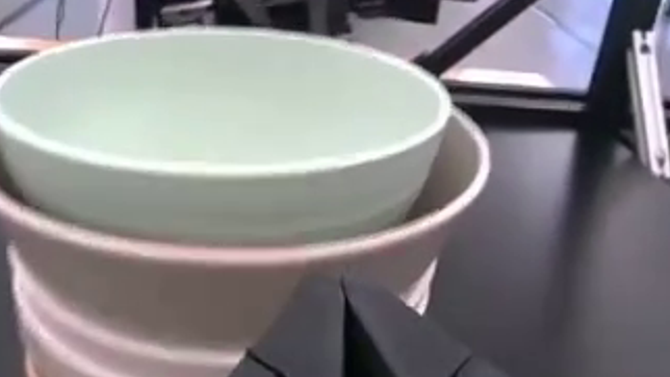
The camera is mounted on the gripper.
Q: how far behind the spot at pixel 75,267, depth-wise, is the spot at pixel 635,342? Roughly is fine.
A: 252 millimetres
Q: For this photo, is the mint green bowl near 213,121 or the spot at pixel 525,119 closer to the camera?
A: the mint green bowl near 213,121
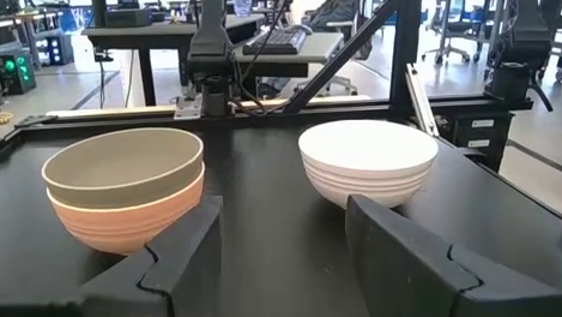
Q: how far behind the salmon-orange bowl near 125,220, depth-wise, is the spot at pixel 519,226? Roughly is fine.
A: 114 millimetres
Q: For this photo, is the spot at pixel 550,127 or the spot at pixel 56,192 closer to the camera?
A: the spot at pixel 56,192
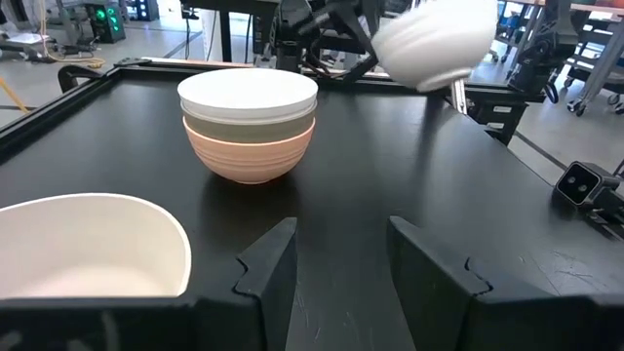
Q: how far behind the spot at pixel 135,289, depth-wise, is the spot at pixel 566,95? Roughly is fine.
A: 3742 millimetres
Q: For this photo, is the beige-grey bowl near 89,245 or the spot at pixel 184,270 closer to the camera?
A: the spot at pixel 184,270
